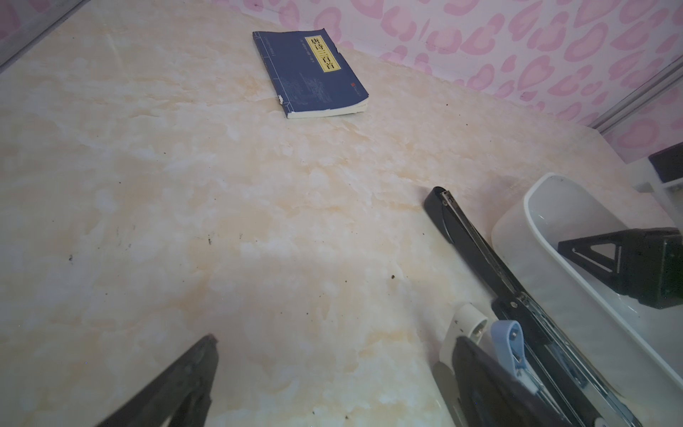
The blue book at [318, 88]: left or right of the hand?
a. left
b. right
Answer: a. left
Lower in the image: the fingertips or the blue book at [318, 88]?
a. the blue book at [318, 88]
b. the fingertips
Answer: b. the fingertips
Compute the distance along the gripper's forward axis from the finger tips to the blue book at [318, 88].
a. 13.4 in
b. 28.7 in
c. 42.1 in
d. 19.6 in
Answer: a. 13.4 in
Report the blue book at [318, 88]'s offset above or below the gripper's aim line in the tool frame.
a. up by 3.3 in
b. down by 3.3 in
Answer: a. up by 3.3 in
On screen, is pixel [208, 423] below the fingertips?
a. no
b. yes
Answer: b. yes
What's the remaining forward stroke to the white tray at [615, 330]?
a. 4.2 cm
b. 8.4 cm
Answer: b. 8.4 cm
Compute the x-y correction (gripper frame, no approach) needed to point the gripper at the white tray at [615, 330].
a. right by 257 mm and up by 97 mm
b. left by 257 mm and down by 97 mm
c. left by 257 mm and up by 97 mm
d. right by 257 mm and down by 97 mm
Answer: d. right by 257 mm and down by 97 mm
